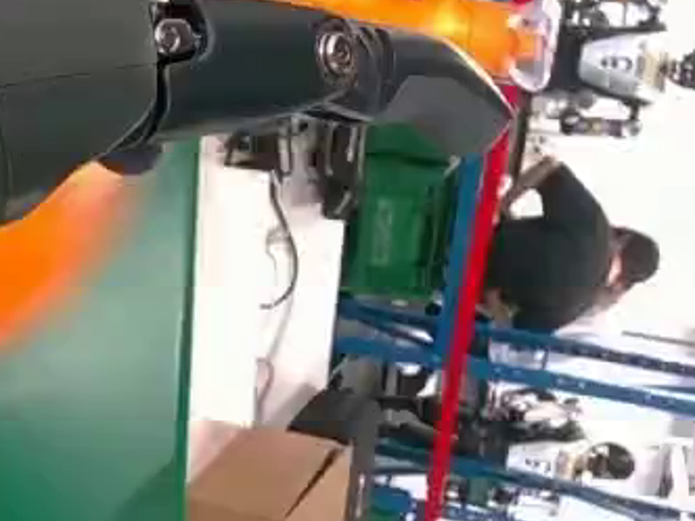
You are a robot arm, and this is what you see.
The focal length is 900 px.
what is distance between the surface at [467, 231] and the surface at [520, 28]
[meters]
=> 1.72 m
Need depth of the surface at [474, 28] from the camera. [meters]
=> 0.65 m
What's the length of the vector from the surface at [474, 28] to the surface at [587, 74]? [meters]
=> 3.28 m
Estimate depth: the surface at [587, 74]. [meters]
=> 3.76 m
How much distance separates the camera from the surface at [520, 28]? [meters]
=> 0.65 m
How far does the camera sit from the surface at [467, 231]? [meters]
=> 2.36 m
